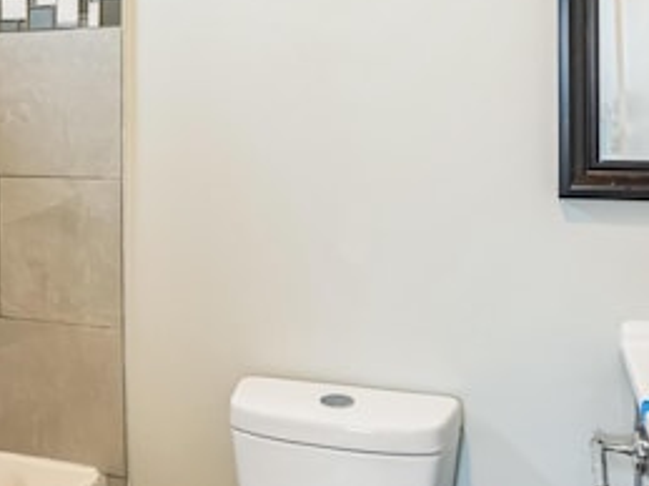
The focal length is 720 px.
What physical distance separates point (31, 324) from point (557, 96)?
1.24 m

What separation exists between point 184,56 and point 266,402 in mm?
723

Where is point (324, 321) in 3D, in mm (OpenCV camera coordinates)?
(-6, 151, 1512)

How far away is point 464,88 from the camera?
1.36m

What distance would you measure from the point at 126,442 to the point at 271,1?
1.02m

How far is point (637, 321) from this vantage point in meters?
1.36

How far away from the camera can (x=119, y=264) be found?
159 cm

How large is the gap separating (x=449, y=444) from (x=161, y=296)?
66 centimetres

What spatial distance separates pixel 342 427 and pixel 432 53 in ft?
2.31

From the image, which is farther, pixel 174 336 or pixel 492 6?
pixel 174 336

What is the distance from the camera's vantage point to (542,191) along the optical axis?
1364 mm

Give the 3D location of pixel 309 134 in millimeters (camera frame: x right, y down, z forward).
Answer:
(-34, -226, 1455)

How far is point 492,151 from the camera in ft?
4.50

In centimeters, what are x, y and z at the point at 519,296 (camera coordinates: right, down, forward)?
(36, 9, 141)

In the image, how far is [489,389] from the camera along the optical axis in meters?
1.45

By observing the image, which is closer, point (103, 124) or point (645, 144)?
point (645, 144)

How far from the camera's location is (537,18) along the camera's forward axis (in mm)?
1313

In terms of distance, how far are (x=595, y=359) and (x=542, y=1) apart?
66 centimetres

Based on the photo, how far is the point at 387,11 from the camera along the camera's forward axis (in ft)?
4.50

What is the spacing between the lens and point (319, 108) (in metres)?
1.44

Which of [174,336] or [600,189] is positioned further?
[174,336]
